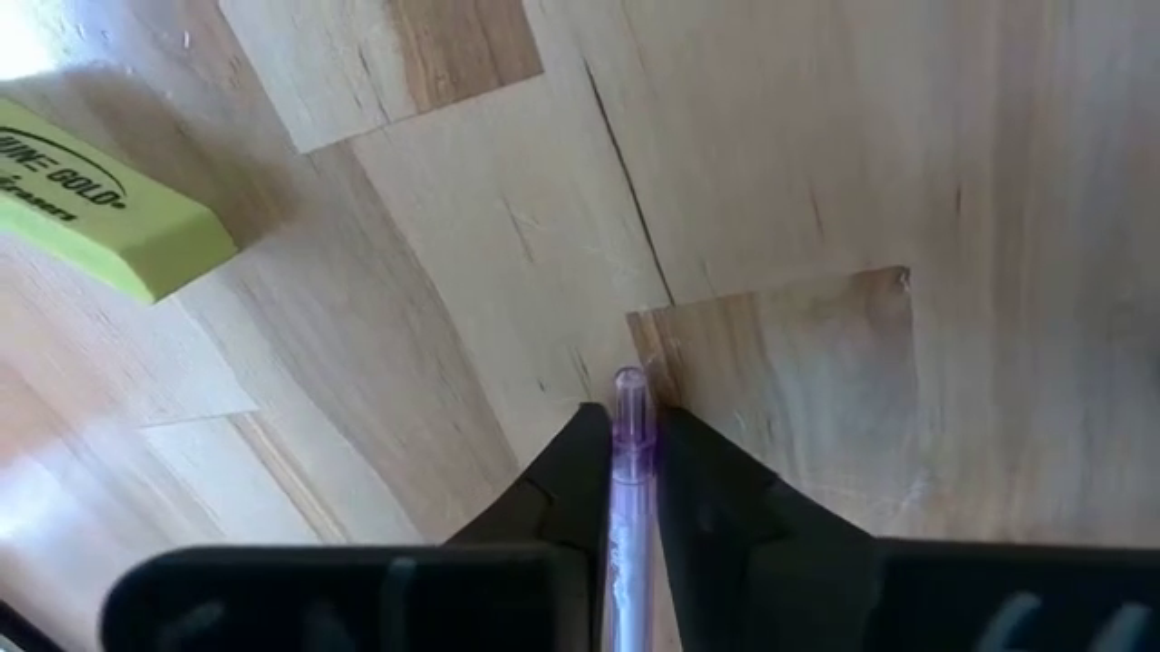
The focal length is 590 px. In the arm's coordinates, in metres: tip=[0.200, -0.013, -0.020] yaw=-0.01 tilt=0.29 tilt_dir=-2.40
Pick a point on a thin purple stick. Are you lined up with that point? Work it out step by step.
Thin purple stick: at (631, 475)
Where the gripper would land: (638, 433)
Offset right in the image ≈ 0.000 m
Offset up in the image ≈ -0.006 m
Image right, in the arm's axes = (cos(yaw), sin(yaw)) = (cos(-0.01), sin(-0.01)) = (1.000, -0.010)
Image up, in the arm's axes = (-sin(yaw), cos(yaw)) = (0.010, 1.000)
Move = offset right × image right + offset up × image up = 0.000 × (1.000, -0.010) + (-0.006) × (0.010, 1.000) = (0.000, -0.006) m
New position = tip + move = (0.200, -0.013) + (0.000, -0.006) = (0.200, -0.019) m
Distance to move = √(0.000² + (-0.006)²) = 0.006 m
Lined up (within 0.02 m)? 0.006 < 0.02, so yes
